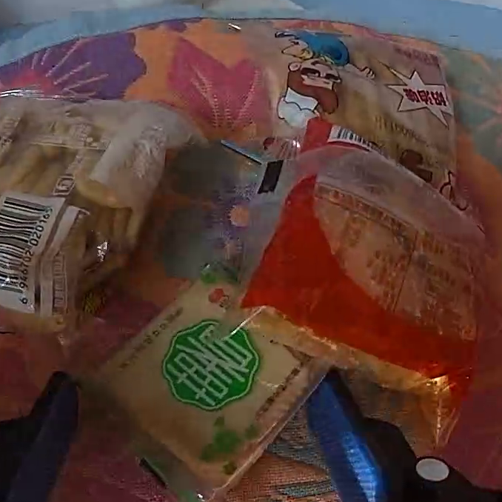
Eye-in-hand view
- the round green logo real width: 2.3 cm
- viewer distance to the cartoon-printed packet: 13.2 cm
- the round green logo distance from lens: 10.9 cm
